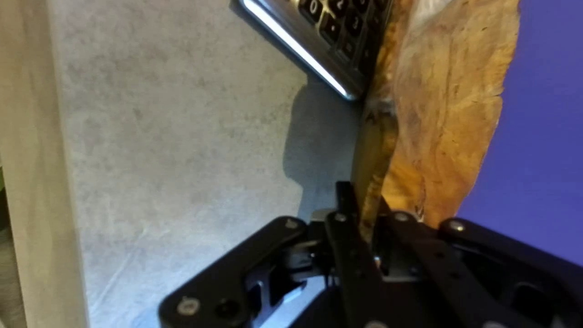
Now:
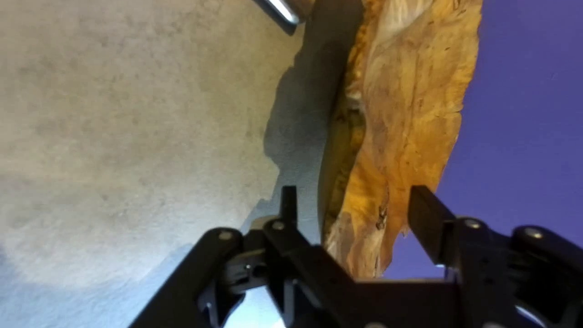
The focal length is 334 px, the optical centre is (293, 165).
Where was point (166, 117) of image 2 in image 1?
[264, 183]
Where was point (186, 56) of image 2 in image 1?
[278, 136]
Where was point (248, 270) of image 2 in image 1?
on the gripper
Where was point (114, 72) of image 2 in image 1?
[236, 154]
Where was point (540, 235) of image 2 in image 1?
on the gripper
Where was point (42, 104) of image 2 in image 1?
[196, 181]
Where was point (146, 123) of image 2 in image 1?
[252, 188]
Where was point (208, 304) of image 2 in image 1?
on the gripper
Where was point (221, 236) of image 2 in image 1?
on the gripper
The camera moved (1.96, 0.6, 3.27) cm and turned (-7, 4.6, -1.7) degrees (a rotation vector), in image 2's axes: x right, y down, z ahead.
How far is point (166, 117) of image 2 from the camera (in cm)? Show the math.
In image 1: (264, 183)
Lens distortion: small
With the camera's turn undone = (264, 183) rotated by (7, -4.6, 1.7) degrees = (237, 141)
Parallax in x = 237 - 166 = 71 px
Pixels from centre = 237 - 293 = -56 px
Depth = (focal length · move right - pixels from centre · move ahead) / parallax = (334 · 1.96 - (-56) · 3.27) / 71 = (654.64 - (-183.12)) / 71 = 837.76 / 71 = 11.8 cm
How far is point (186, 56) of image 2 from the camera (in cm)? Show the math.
In image 1: (278, 136)
Lens distortion: small
With the camera's turn undone = (278, 136) rotated by (7, -4.6, 1.7) degrees = (252, 93)
Parallax in x = 252 - 186 = 66 px
Pixels from centre = 252 - 293 = -41 px
Depth = (focal length · move right - pixels from centre · move ahead) / parallax = (334 · 1.96 - (-41) · 3.27) / 66 = (654.64 - (-134.07)) / 66 = 788.71 / 66 = 12.0 cm
